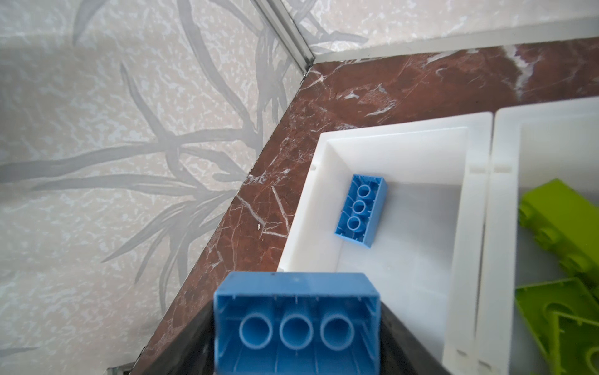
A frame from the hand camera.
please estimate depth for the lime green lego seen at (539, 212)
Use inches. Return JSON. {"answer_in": 4.9}
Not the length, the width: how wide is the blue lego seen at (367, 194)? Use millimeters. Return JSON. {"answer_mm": 36}
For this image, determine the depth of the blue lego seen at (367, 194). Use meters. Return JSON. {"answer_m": 0.206}
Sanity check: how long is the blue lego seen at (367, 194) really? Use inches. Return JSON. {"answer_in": 2.5}
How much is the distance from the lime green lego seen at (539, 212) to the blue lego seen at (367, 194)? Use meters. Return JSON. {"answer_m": 0.110}
